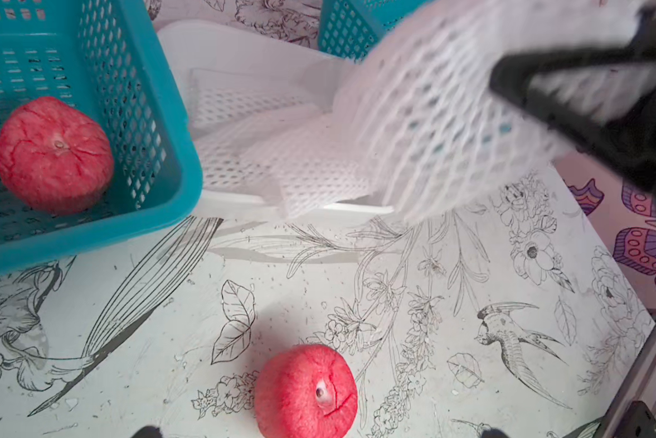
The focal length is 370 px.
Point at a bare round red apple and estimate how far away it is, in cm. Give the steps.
Location: (306, 386)
Endpoints: (254, 399), (356, 399)
Size in pixels = 356 - 254 = 102 px
True size ~ 7.4 cm
Distance = focal length * true size / size in pixels = 370 * 7.4 / 102 = 26.8 cm
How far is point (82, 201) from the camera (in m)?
0.26
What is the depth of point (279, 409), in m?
0.25
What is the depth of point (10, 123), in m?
0.23
